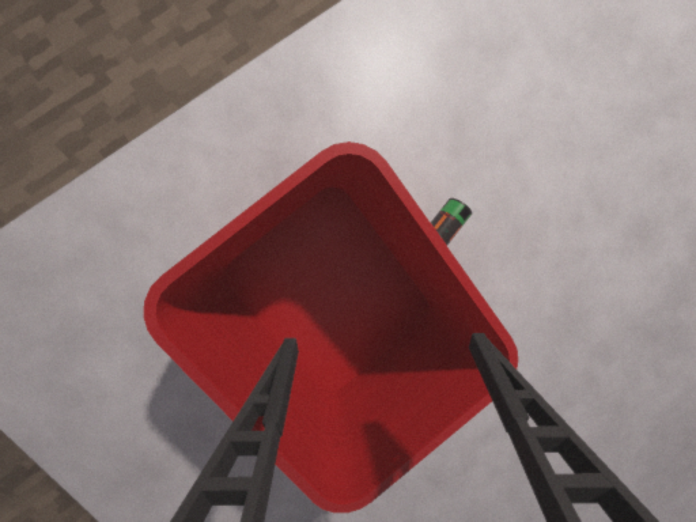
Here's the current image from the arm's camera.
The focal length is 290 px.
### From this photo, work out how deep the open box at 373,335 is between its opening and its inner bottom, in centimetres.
11.9

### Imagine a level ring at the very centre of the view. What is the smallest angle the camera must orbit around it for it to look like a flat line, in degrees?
80

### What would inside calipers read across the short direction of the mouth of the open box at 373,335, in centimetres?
13.7

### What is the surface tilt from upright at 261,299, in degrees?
90

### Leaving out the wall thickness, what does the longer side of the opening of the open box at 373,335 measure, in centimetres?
16.1

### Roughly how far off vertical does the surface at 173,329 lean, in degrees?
0

